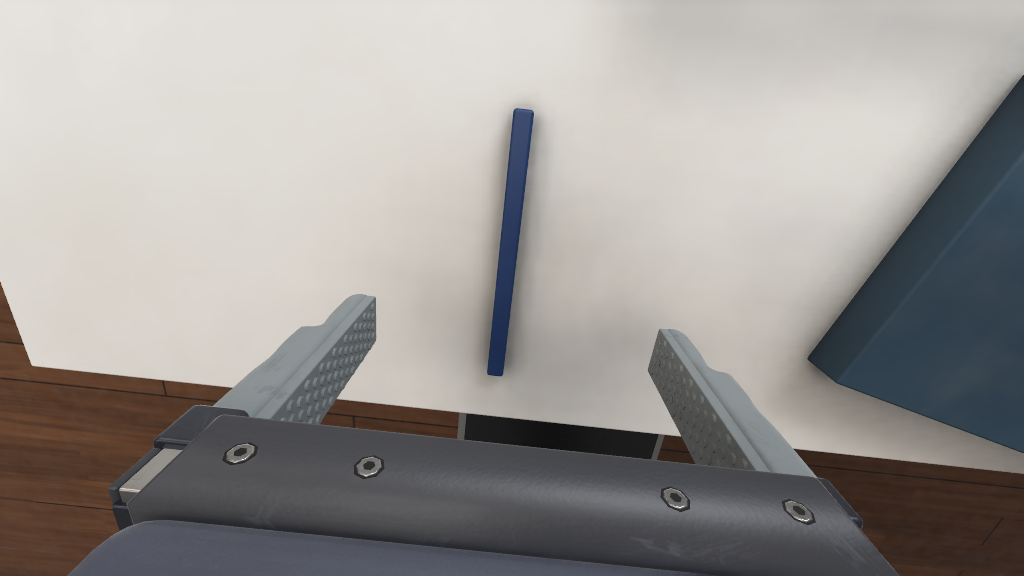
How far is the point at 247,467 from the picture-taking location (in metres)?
0.06

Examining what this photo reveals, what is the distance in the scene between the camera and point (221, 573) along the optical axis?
0.158 ft

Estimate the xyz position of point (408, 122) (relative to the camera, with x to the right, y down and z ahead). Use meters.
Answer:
(-0.062, -0.100, 0.245)

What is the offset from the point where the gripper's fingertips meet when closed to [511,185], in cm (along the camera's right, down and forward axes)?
(-0.2, -8.0, 8.3)

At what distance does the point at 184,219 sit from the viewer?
27.0 centimetres

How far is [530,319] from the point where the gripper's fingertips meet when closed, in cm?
12.9

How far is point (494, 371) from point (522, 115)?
0.563 feet

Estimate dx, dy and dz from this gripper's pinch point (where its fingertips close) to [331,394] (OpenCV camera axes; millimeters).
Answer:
(-57, 14, -38)

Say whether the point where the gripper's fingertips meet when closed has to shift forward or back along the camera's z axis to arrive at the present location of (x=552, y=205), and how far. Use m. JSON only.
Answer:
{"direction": "forward", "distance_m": 0.099}

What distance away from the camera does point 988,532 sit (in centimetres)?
136.4

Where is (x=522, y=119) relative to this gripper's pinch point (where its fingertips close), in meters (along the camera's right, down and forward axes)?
(0.005, -0.115, 0.069)

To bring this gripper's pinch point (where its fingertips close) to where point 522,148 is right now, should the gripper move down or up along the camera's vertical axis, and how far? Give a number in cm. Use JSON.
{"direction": "up", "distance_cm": 10.0}

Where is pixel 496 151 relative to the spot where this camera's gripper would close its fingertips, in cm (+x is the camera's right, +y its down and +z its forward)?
(-1.1, -10.2, 8.7)

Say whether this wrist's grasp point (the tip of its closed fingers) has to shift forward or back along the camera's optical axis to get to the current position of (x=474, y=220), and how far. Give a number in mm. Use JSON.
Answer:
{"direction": "forward", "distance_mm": 103}

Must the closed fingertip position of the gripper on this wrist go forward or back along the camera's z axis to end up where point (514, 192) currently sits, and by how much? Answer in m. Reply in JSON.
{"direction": "forward", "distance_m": 0.084}

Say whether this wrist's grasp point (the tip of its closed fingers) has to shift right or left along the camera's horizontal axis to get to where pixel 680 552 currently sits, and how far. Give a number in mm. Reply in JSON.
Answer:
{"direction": "right", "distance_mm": 23}

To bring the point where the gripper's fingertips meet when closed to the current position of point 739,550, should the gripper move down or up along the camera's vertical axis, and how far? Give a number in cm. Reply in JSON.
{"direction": "down", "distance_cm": 2.0}

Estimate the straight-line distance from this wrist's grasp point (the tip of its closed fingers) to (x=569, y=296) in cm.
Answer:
12.8
